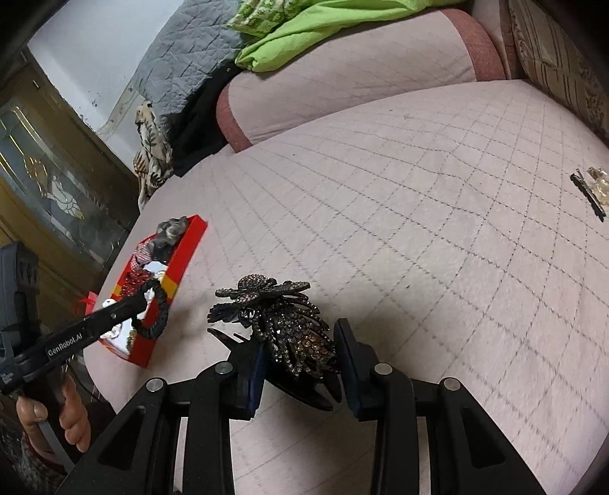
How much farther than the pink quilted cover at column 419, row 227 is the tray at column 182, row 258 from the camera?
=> 149mm
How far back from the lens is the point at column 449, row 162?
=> 197mm
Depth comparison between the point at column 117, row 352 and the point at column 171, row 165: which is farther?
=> the point at column 171, row 165
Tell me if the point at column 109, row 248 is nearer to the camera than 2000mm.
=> yes
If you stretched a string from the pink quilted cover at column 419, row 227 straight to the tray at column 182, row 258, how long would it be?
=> 322mm
